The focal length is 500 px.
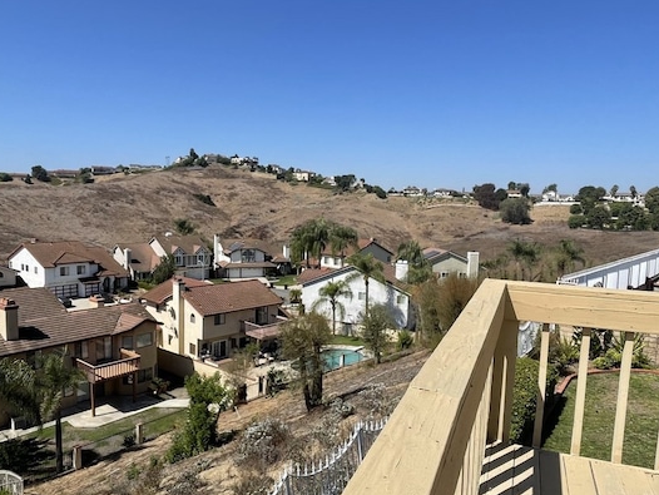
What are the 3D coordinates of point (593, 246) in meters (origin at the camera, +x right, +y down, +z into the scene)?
(26.48, -0.08, 51.47)

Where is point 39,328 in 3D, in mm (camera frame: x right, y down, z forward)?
(-12654, 3559, 20978)

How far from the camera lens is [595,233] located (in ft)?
209

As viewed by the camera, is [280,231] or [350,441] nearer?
[350,441]

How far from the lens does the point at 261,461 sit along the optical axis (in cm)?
861

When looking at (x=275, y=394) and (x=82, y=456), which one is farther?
(x=275, y=394)

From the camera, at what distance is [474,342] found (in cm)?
192

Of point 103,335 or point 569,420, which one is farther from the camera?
point 103,335

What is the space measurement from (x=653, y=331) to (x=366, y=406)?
843 centimetres

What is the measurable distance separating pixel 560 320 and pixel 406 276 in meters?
33.7

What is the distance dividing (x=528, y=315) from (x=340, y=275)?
31.1 metres

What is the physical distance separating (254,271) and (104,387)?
31.4 meters

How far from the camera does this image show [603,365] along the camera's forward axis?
970 centimetres

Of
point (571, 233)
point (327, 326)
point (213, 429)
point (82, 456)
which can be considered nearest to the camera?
point (213, 429)

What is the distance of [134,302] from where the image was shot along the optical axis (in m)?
29.5

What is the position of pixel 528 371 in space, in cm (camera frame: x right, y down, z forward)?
(285, 179, 727)

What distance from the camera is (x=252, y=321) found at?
2884 centimetres

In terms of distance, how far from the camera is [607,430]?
21.4 feet

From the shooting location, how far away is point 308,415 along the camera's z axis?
47.0 feet

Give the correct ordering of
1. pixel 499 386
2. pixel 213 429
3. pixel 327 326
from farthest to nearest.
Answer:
pixel 327 326
pixel 213 429
pixel 499 386

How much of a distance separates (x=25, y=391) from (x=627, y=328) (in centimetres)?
1677

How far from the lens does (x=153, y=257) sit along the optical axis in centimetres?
5059

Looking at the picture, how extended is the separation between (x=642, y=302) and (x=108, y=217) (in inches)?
3231
